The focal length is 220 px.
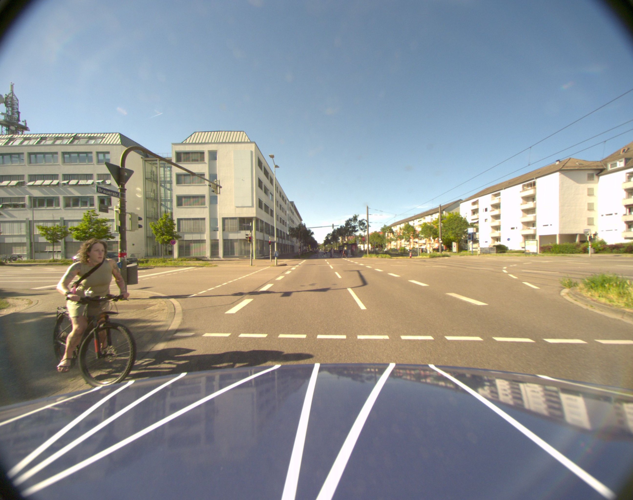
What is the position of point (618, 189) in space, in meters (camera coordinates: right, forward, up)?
(50.11, 37.03, 10.55)

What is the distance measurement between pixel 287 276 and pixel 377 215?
84.9ft

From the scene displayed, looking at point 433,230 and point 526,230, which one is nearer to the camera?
point 526,230

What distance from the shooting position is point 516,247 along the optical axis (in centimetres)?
4851

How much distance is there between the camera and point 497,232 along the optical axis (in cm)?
5515

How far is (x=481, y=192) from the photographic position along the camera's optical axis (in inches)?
2491

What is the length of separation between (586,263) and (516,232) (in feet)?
122

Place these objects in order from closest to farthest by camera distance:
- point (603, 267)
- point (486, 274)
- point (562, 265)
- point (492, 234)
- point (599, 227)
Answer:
1. point (486, 274)
2. point (603, 267)
3. point (562, 265)
4. point (599, 227)
5. point (492, 234)

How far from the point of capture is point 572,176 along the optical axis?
39.8 meters

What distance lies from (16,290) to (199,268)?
10.3 m

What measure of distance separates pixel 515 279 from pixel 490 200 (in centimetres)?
5866

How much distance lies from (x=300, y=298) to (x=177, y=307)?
3731 mm

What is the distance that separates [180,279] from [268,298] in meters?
9.27

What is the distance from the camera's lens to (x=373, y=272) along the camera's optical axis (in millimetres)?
14725

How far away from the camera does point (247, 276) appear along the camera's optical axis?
46.6 feet

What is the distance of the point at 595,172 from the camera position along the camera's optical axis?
130 feet

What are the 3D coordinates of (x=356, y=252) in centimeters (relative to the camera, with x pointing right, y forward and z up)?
(803, 4641, -5)

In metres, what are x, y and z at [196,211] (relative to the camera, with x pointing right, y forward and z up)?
(-19.31, 35.47, 6.49)

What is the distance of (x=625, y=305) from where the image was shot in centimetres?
484

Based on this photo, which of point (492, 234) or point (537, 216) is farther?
point (492, 234)

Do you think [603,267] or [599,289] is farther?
[603,267]

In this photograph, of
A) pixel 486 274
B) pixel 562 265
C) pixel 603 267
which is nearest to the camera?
pixel 486 274

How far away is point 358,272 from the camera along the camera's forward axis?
586 inches
